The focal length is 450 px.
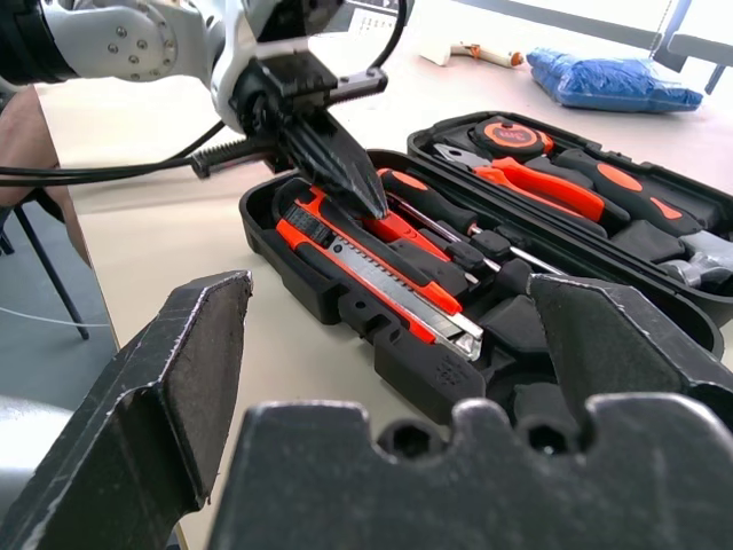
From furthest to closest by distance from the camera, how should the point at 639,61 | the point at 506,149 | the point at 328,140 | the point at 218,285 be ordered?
the point at 639,61 → the point at 506,149 → the point at 328,140 → the point at 218,285

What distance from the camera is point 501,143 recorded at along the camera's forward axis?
0.359 metres

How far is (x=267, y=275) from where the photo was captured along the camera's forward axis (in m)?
0.267

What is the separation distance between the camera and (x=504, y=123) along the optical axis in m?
0.385

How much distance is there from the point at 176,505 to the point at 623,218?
0.308 m

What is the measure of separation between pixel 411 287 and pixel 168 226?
17.2 centimetres

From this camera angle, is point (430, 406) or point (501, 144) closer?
point (430, 406)

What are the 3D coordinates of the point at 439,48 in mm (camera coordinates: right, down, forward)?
(115, -325, 652)

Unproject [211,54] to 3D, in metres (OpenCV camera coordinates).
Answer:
(-0.086, -0.127, 0.262)

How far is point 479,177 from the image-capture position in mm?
306

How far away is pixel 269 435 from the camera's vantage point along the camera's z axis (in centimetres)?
4.9

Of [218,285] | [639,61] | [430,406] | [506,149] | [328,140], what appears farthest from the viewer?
[639,61]

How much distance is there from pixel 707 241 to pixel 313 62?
0.262m

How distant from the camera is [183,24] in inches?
10.12

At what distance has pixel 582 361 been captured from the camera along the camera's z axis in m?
0.080

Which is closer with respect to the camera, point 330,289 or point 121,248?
point 330,289

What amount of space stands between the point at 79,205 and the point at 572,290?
1.071 feet

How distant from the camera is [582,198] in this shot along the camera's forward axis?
11.66 inches

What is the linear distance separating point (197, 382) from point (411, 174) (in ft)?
0.923

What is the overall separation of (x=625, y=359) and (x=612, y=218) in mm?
261

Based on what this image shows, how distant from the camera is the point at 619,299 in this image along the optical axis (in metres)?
0.073

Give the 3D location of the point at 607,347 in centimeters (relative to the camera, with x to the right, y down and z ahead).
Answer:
(4.0, 1.2, 7.3)

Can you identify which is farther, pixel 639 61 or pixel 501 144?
pixel 639 61
